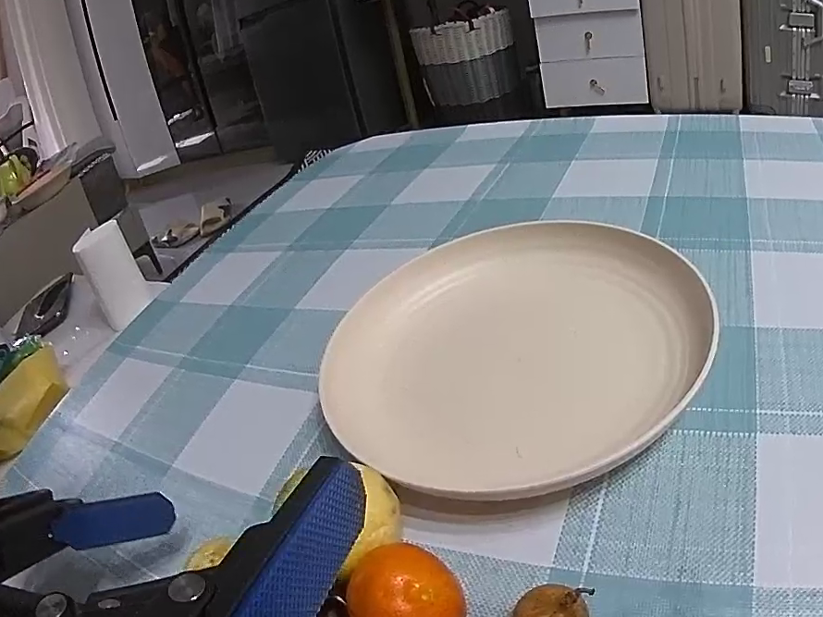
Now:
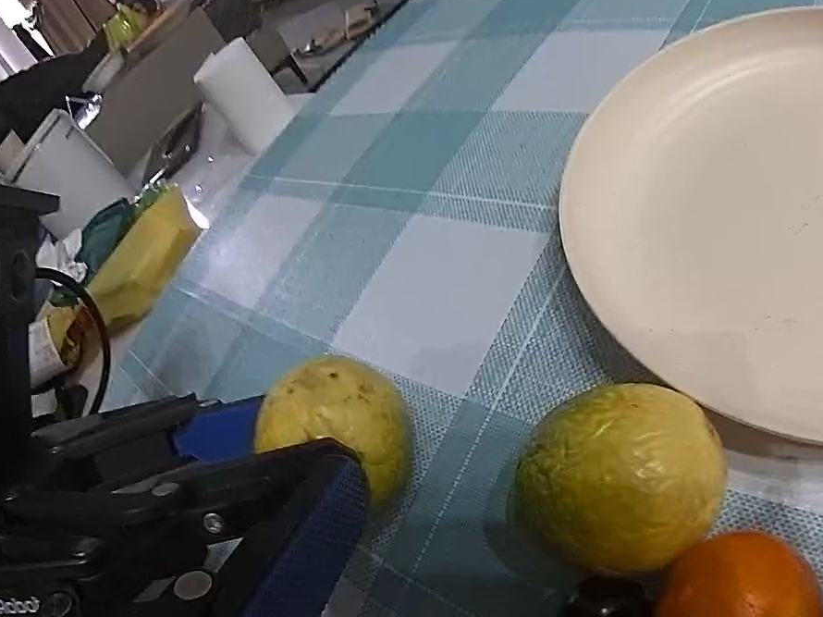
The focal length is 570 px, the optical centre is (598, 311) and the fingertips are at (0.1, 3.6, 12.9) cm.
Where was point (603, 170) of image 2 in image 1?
[354, 349]
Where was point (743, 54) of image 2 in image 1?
[465, 264]
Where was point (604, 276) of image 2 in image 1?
[348, 417]
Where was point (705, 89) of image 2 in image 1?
[435, 290]
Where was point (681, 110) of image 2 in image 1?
[416, 306]
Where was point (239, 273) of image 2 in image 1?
[103, 418]
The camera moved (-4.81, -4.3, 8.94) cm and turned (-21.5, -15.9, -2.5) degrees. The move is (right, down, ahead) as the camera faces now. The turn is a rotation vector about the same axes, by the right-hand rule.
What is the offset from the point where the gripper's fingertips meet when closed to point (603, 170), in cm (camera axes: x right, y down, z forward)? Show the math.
In image 1: (354, 349)
Lens distortion: too large to triangulate
Depth ~ 20.8 cm
Right of the camera = (x - centre x) * depth / focal length = (603 - 598) * 20.8 / 570 = 0.2 cm
Down from the camera = (y - centre y) * depth / focal length = (170 - 311) * 20.8 / 570 = -5.1 cm
From the fingertips = (right, down, depth) - fingertips = (0.2, -5.1, 20.8) - (0.1, 3.6, 12.9) = (0.1, -8.7, 7.9) cm
Between the fingers? no
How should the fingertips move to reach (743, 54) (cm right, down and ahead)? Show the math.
In image 1: (465, 264)
Lens distortion: too large to triangulate
Depth ~ 23.0 cm
Right of the camera ~ 6.5 cm
Down from the camera ~ -11.5 cm
From the fingertips = (right, down, depth) - fingertips = (6.5, -11.5, 23.0) - (0.1, 3.6, 12.9) = (6.4, -15.1, 10.1) cm
Between the fingers? no
